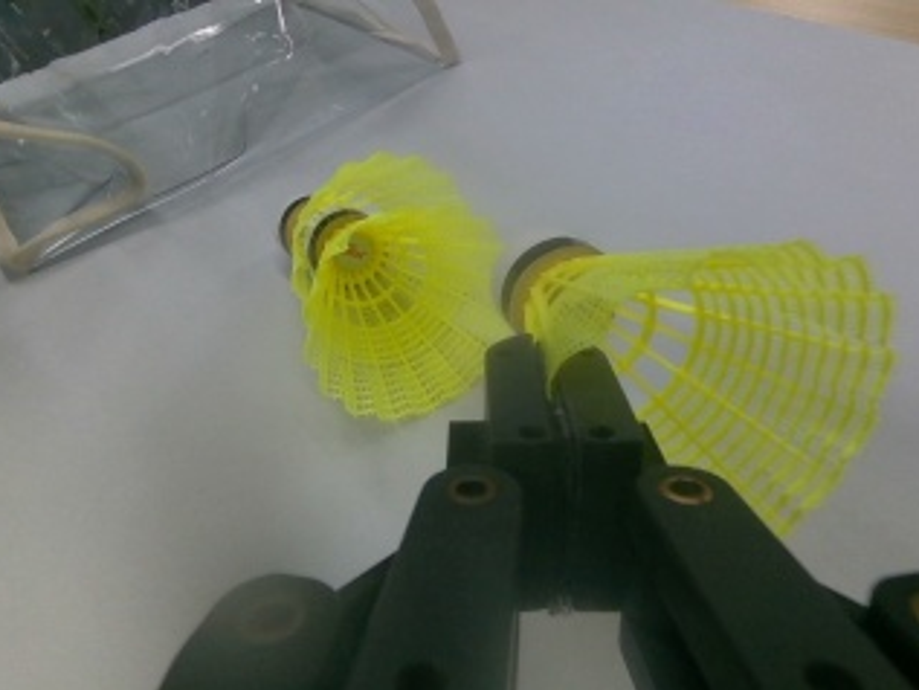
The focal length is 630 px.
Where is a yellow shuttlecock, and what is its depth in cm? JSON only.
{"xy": [392, 247], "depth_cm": 21.1}
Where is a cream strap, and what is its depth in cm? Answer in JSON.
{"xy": [13, 131], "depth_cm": 22.9}
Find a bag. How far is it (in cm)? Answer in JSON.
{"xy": [97, 100], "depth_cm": 38.7}
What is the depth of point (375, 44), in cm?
37.8
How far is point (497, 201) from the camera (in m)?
0.258
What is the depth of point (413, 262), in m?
0.210
